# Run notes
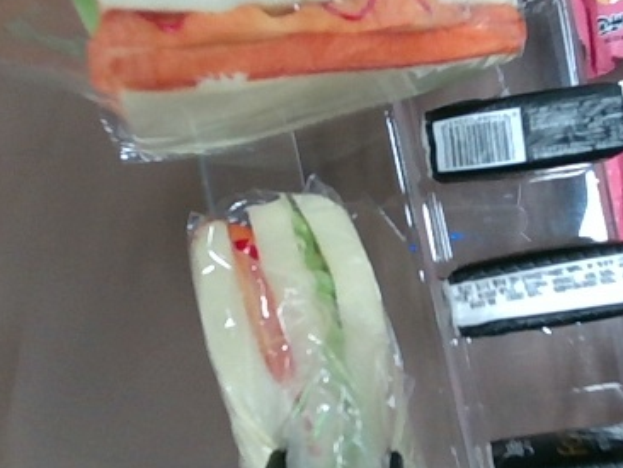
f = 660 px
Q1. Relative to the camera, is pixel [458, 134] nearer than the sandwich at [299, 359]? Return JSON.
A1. {"estimate": false}

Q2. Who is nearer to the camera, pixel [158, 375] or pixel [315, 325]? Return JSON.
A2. {"estimate": "pixel [315, 325]"}

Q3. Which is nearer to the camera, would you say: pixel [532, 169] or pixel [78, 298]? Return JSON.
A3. {"estimate": "pixel [532, 169]"}

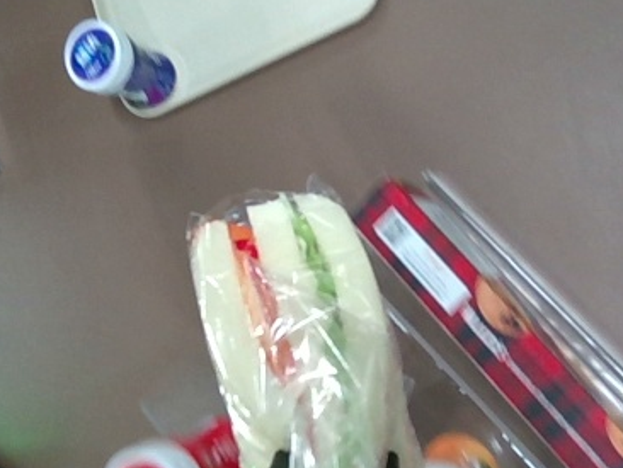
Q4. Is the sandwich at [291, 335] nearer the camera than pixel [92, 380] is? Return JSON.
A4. {"estimate": true}

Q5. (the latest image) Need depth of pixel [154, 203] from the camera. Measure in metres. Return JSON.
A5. {"estimate_m": 0.631}

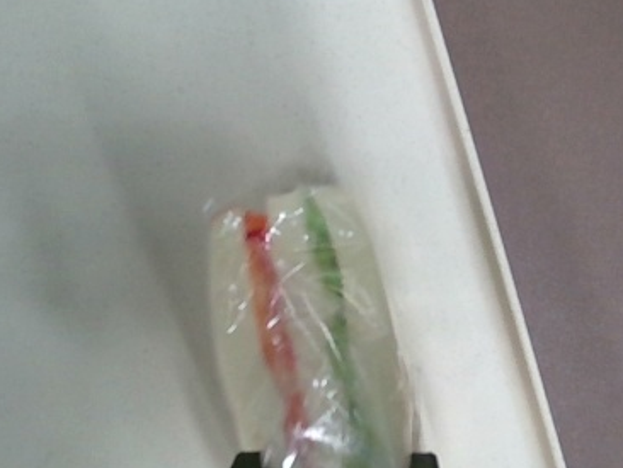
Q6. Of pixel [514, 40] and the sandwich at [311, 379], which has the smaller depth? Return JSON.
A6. {"estimate": "sandwich at [311, 379]"}

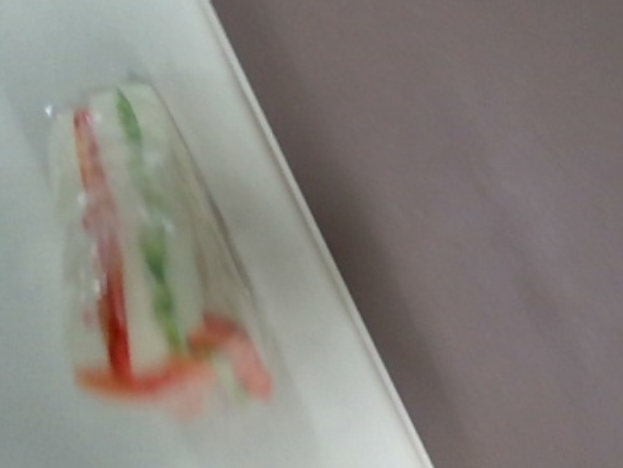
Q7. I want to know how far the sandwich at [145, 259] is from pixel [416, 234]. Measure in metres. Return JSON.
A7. {"estimate_m": 0.124}

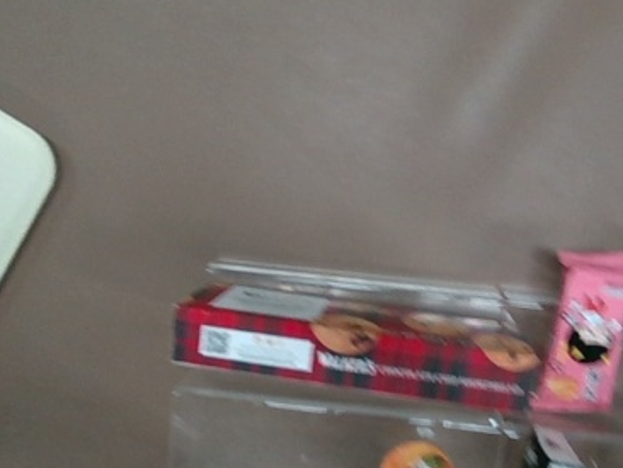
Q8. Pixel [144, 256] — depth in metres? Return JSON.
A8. {"estimate_m": 0.557}

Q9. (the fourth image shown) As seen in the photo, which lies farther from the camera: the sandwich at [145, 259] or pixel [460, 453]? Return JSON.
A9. {"estimate": "pixel [460, 453]"}

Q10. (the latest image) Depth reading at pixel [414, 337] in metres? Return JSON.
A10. {"estimate_m": 0.417}

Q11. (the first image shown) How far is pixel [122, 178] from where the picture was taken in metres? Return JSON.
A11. {"estimate_m": 0.422}

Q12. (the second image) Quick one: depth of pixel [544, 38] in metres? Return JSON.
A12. {"estimate_m": 0.500}

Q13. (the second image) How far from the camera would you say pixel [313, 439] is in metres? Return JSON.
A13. {"estimate_m": 0.156}

